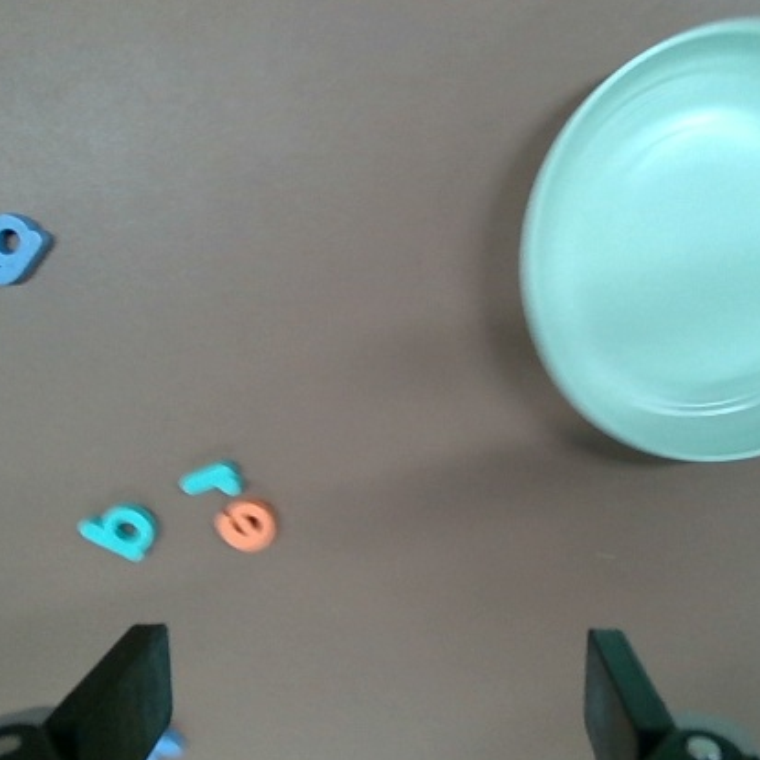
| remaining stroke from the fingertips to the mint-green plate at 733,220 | 18.9cm |
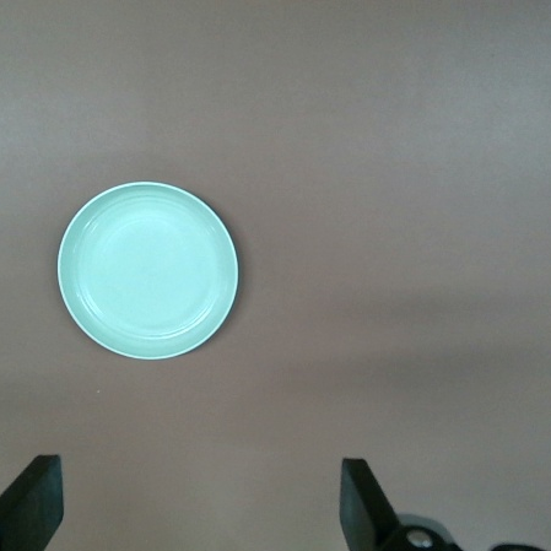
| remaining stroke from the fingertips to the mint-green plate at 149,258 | 38.7cm |
